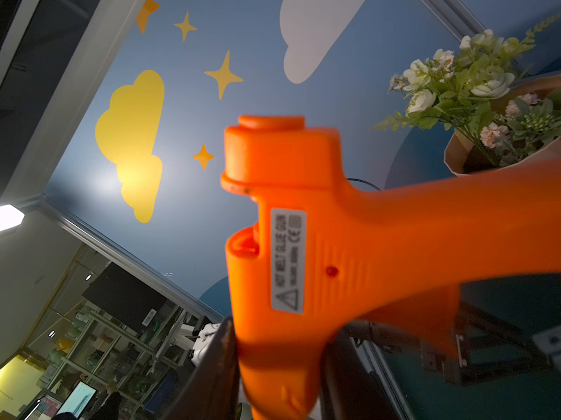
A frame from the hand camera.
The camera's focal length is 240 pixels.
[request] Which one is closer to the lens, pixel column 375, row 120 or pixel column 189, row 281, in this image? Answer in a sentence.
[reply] Pixel column 375, row 120 is closer.
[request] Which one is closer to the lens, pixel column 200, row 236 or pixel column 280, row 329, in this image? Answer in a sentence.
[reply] Pixel column 280, row 329 is closer.
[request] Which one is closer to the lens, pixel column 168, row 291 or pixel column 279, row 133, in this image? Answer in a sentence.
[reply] Pixel column 279, row 133 is closer.
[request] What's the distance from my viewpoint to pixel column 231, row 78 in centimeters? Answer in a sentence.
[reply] The camera is 60.4 centimeters from pixel column 231, row 78.
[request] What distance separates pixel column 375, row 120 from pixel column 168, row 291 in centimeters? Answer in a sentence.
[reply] They're about 77.4 centimeters apart.
